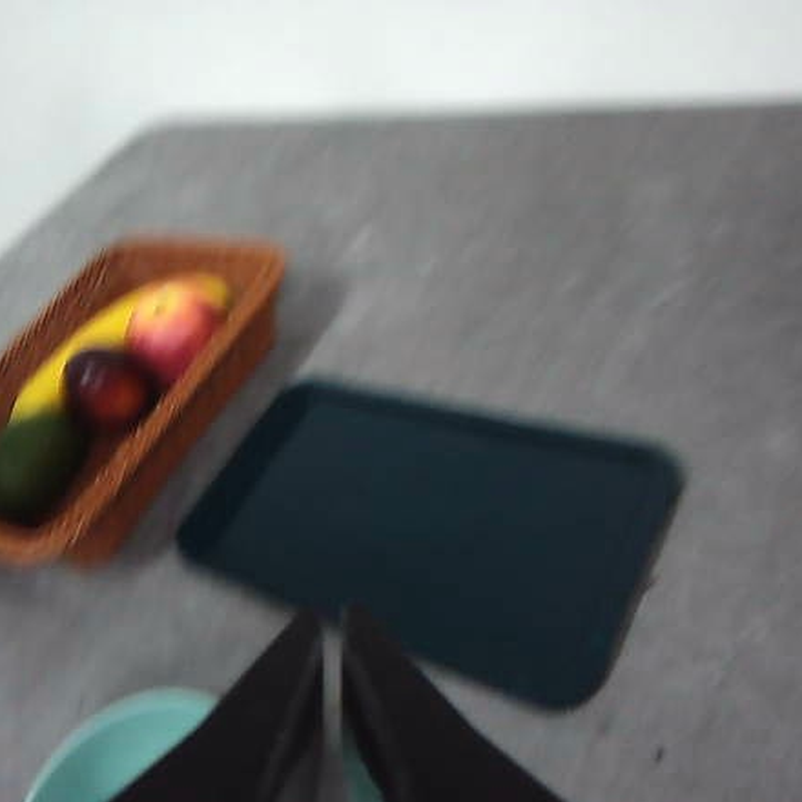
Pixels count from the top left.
If the two objects switched spots, which would shift right in the camera's view, the red apple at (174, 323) or the avocado?
The avocado.
If you rotated this photo by 180 degrees, would the red apple be the higher of the two, compared with the avocado?
No.
With x counting up from the image's left edge, would assigning the red apple's x to the avocado by mistake give an x that is too small or too large?
Too large.
If this photo were flipped upside down, would the red apple appear below the avocado?
Yes.
